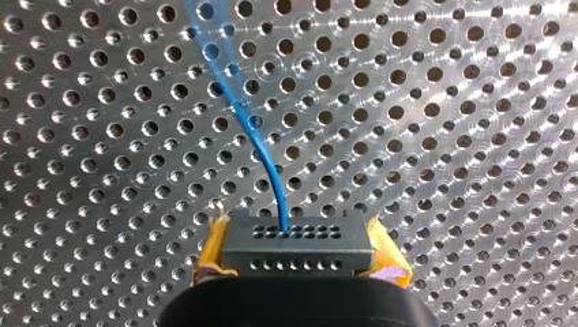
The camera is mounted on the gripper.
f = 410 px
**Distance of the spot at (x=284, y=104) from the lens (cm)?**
I'd say 23.2 cm.

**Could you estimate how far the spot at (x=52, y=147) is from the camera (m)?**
Depth: 0.240 m.

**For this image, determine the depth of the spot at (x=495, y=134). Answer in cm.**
It's roughly 24.0 cm from the lens.

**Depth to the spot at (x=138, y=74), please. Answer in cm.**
Maybe 22.4 cm.

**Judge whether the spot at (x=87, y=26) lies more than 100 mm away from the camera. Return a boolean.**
True

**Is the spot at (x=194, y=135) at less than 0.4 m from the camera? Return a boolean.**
True

